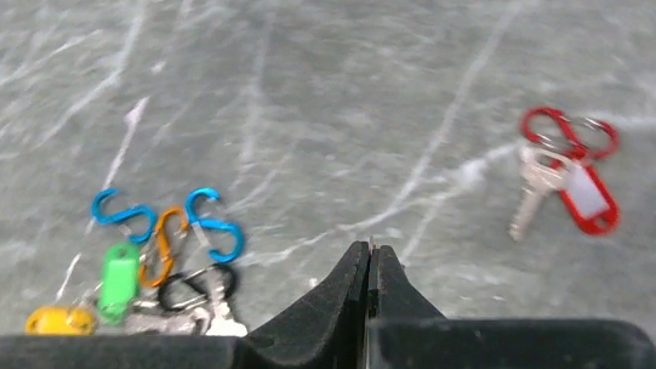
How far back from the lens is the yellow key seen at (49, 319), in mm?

295 millimetres.

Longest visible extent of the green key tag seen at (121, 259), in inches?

2 inches.

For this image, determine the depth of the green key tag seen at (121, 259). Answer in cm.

29 centimetres.

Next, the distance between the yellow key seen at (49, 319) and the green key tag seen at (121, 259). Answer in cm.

6 centimetres.

